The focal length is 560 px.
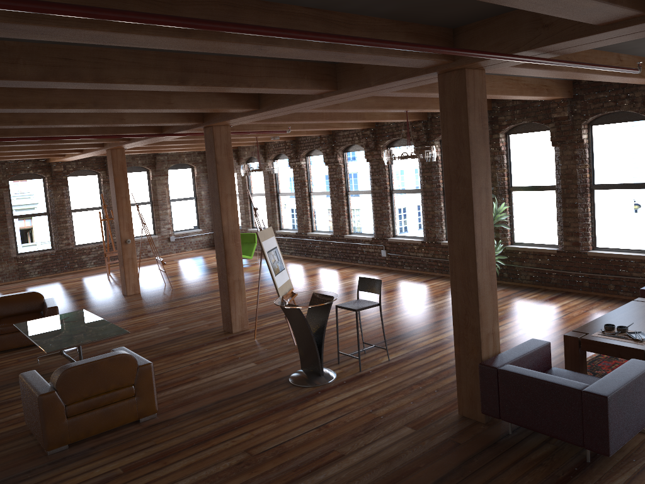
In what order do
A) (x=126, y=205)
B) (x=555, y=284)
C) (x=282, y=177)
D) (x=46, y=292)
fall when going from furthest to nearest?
(x=282, y=177) > (x=46, y=292) > (x=126, y=205) > (x=555, y=284)

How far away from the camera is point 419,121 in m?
11.0

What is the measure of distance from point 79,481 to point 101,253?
41.0 feet

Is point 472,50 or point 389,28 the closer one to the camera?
point 472,50

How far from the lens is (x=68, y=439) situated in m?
5.07

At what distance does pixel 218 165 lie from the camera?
8133mm

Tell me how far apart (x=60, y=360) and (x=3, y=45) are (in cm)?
523

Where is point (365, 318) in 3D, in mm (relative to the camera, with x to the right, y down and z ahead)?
(662, 1571, 8566)

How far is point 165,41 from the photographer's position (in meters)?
3.12

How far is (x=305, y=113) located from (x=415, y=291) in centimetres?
374

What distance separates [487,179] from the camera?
15.9 feet

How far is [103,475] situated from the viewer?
456 cm

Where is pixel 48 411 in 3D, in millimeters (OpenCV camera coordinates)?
(-2432, 1737, 4958)

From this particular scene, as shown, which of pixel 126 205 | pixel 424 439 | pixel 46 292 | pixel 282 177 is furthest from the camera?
pixel 282 177

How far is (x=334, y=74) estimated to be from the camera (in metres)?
5.66

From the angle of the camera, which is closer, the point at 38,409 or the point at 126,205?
the point at 38,409

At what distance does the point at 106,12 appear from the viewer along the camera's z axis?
2212 mm

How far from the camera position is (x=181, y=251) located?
1768 centimetres

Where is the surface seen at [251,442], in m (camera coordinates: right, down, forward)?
(-0.63, 1.99, 4.93)

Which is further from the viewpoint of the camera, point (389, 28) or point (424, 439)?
point (424, 439)

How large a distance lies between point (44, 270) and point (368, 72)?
12993 millimetres

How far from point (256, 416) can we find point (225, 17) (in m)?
3.80

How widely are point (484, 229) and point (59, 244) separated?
13.7m
